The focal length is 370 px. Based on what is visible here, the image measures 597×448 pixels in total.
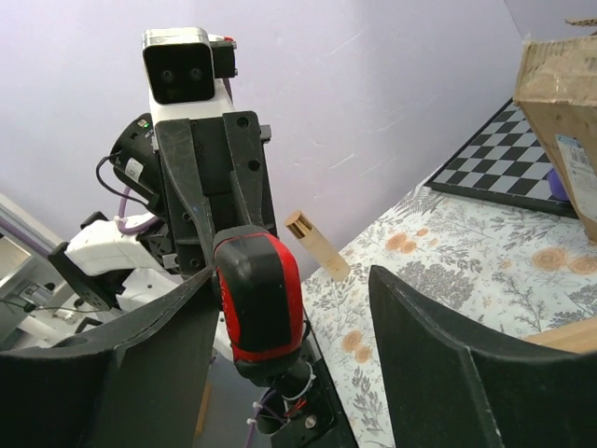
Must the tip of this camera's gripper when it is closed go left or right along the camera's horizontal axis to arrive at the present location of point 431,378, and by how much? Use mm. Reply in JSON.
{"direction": "right", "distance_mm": 31}

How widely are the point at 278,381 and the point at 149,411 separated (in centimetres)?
51.3

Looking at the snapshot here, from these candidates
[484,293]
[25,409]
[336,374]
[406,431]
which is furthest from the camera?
[336,374]

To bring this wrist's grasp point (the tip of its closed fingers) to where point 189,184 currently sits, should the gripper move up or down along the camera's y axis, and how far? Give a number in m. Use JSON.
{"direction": "up", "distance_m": 0.044}

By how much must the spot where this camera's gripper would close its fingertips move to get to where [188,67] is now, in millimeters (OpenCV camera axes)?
(-69, -122, 84)

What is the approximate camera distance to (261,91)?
721 millimetres

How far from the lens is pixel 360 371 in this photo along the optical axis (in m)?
0.54

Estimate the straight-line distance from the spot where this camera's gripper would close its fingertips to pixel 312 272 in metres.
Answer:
0.73

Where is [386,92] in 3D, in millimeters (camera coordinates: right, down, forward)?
(185, -285, 771)

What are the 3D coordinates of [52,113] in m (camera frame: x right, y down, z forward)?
(-0.447, -0.208, 0.657)

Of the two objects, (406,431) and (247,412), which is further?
(247,412)

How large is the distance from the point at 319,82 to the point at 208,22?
23.4 centimetres

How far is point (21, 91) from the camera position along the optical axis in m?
0.64

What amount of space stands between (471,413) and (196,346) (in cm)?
7.8

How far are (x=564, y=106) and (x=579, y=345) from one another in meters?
0.20

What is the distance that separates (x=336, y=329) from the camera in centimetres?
63.9

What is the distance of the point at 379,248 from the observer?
2.396 feet

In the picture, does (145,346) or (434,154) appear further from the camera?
(434,154)

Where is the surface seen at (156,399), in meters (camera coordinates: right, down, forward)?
(-0.032, 0.038, 0.081)

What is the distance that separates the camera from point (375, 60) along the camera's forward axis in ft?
2.44

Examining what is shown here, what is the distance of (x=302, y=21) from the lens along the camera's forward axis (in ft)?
2.28

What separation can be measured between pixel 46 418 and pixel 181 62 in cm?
22.4

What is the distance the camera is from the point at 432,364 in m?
0.08

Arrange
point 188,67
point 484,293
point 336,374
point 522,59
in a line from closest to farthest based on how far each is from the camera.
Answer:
point 188,67 < point 522,59 < point 484,293 < point 336,374

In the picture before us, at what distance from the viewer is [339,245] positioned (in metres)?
0.86

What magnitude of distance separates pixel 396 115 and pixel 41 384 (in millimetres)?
827

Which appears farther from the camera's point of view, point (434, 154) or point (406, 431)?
point (434, 154)
